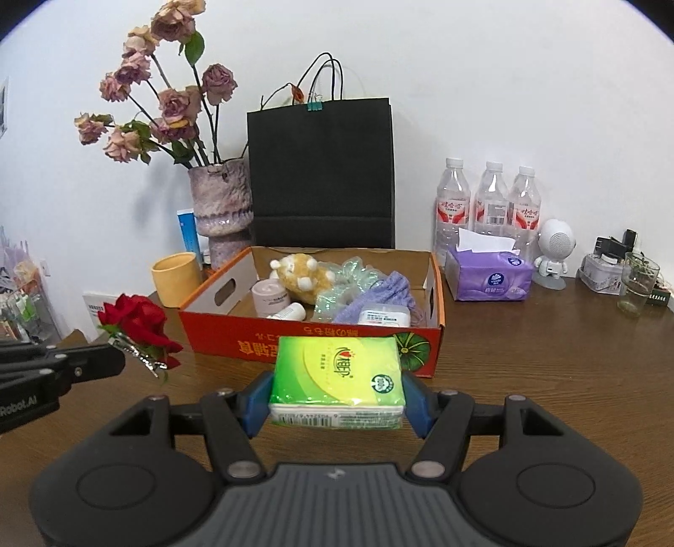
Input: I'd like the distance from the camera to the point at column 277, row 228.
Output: 55.4cm.
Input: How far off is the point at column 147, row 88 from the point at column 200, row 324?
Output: My estimate is 70.2cm.
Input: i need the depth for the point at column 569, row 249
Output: Roughly 47.6cm.
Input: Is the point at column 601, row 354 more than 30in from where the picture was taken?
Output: No.
